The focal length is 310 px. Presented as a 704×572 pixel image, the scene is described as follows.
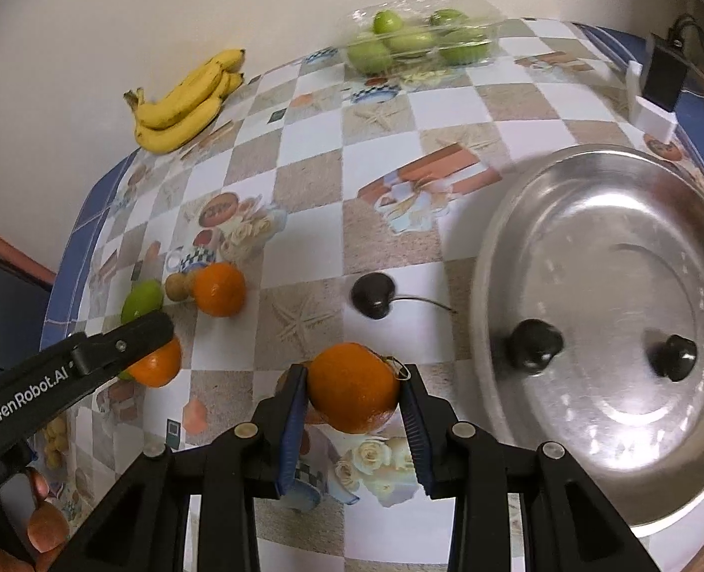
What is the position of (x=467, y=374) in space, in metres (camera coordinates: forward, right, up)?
(0.155, 0.063, -0.048)

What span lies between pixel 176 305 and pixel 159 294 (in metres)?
0.024

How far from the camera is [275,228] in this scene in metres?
0.239

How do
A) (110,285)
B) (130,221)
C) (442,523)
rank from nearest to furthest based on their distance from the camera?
(442,523)
(110,285)
(130,221)

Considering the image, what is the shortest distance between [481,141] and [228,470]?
9.89 inches

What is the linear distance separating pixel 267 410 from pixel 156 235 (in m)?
0.317

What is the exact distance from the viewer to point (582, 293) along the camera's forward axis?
0.145m

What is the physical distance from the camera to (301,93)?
0.315m

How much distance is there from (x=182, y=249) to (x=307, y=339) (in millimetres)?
179

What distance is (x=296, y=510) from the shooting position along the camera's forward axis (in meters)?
0.152

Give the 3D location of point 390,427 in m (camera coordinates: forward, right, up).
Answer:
(0.158, 0.021, -0.079)

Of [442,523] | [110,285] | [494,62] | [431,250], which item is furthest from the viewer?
[110,285]

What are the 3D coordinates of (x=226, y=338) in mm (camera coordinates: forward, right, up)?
(218, -95, -39)

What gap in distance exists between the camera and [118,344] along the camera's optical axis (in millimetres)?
104

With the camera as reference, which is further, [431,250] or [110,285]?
[110,285]

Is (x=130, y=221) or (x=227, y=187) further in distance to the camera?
(x=130, y=221)

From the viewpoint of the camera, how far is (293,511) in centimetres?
15.2

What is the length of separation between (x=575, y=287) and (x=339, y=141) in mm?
220

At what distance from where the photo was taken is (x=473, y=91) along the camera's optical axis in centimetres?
23.0

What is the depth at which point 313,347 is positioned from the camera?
19.2cm

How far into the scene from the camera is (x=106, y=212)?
41.9 cm

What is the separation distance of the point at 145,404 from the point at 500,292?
30.1 centimetres
